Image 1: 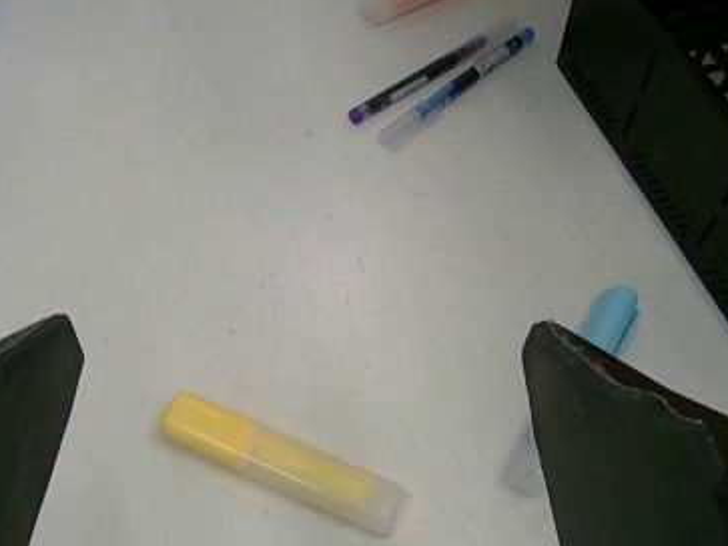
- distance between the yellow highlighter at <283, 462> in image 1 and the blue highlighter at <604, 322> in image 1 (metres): 0.17
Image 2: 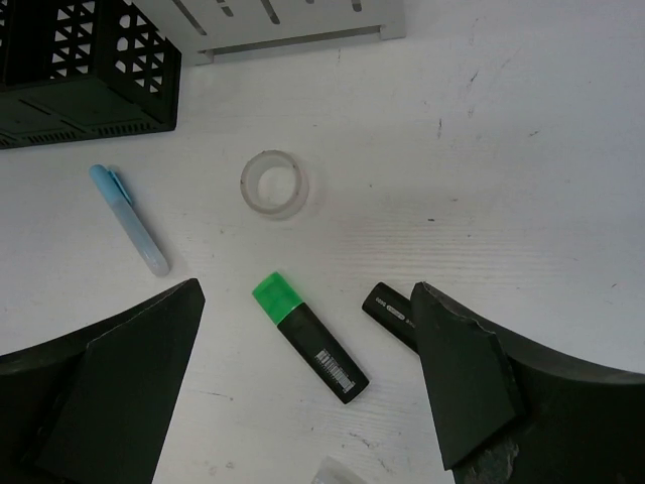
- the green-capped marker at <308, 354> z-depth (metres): 0.28
